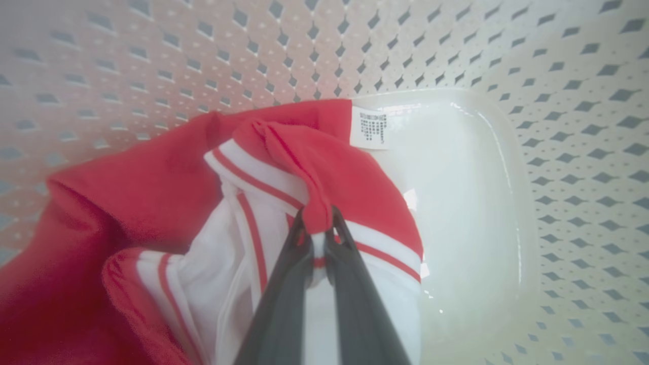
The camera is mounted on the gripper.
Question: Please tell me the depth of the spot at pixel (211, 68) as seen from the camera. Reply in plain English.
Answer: About 3.7 inches.

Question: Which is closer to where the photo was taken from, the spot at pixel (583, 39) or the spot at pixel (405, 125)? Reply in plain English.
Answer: Pretty sure it's the spot at pixel (583, 39).

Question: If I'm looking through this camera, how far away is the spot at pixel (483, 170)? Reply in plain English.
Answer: Roughly 6.3 inches.

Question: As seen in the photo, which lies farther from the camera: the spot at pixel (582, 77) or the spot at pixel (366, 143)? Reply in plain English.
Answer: the spot at pixel (366, 143)

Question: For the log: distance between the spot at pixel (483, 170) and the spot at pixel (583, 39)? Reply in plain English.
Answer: Best guess: 3.5 inches.

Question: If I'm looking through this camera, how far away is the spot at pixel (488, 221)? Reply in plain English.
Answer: It's roughly 6.5 inches from the lens.

